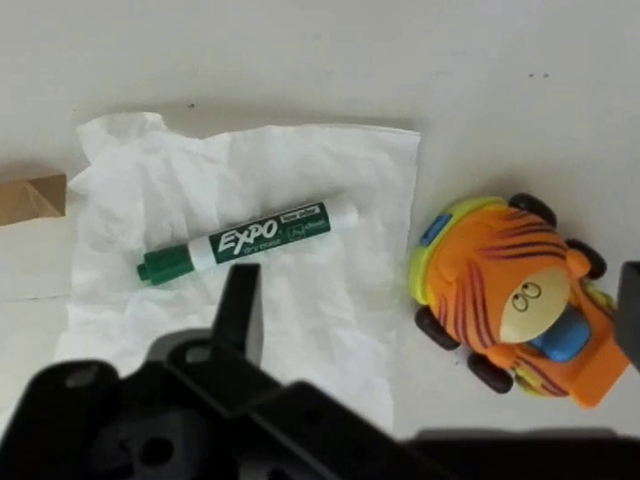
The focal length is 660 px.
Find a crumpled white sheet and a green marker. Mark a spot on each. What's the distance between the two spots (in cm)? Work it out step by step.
Crumpled white sheet: pixel (360, 167), depth ≈ 36.6 cm
Green marker: pixel (249, 242), depth ≈ 34.7 cm
Offset across the image ≈ 7.2 cm
Depth offset = 36.6 - 34.7 = 1.9 cm
Distance = √(offset across the image² + depth offset²) = √(7.2² + 1.9²) = 7.4 cm
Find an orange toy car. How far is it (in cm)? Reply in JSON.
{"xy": [496, 276], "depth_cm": 33.1}
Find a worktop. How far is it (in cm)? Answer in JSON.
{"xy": [279, 32], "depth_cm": 35.7}
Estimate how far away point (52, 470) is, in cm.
8.7
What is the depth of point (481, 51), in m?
0.375
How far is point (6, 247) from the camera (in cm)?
34.6
